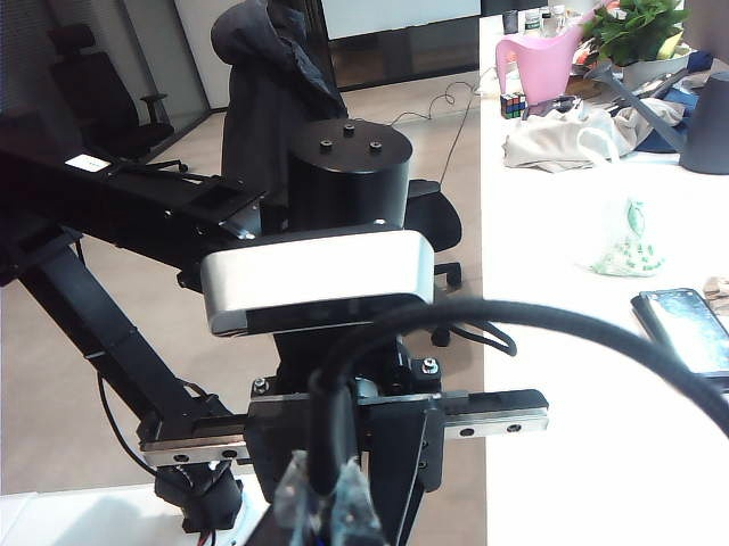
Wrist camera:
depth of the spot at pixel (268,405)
21.1cm

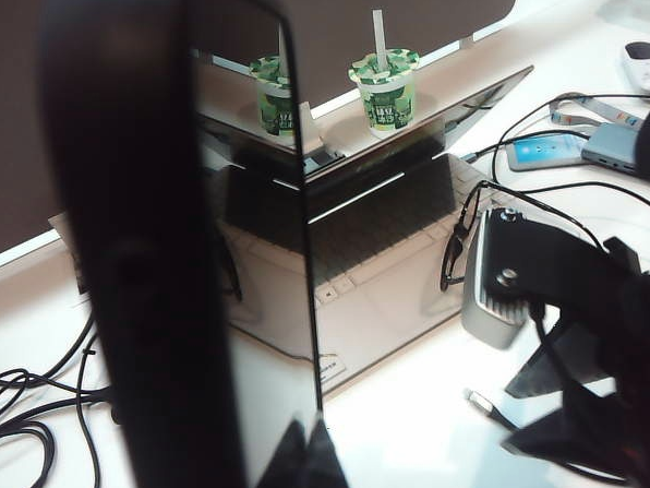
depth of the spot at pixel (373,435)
38.6cm

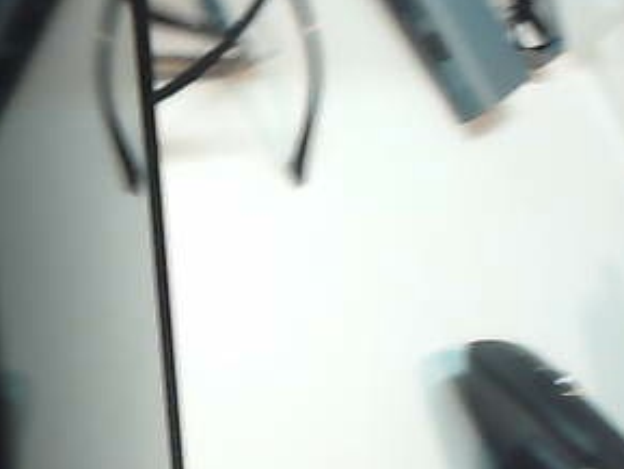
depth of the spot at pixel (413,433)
33.2cm

